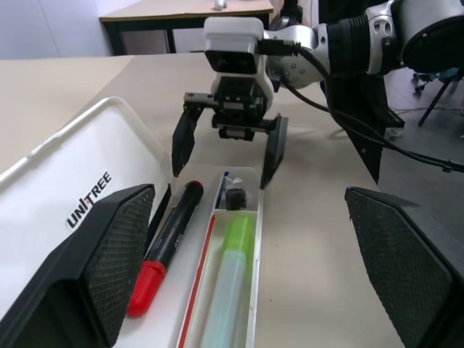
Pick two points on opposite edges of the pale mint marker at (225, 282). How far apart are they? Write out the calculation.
True size ~ 1.8 cm
Edge pixels: (216, 280), (241, 286)
Size in the image = sqrt((241 - 216)**2 + (286 - 280)**2) = 26 px
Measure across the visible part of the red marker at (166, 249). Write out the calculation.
True size ~ 1.7 cm
Edge pixels: (153, 244), (174, 253)
Size in the image = sqrt((174 - 153)**2 + (253 - 244)**2) = 23 px
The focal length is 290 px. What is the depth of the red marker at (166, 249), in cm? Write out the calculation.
Distance = focal length * true size / size in the image = 290 * 1.7 / 23 = 21.4 cm
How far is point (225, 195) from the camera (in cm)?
26.2
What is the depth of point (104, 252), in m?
0.06
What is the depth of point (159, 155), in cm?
28.2
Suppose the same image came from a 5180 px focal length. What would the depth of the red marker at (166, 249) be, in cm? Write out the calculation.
Distance = focal length * true size / size in the image = 5180 * 1.7 / 23 = 382.9 cm
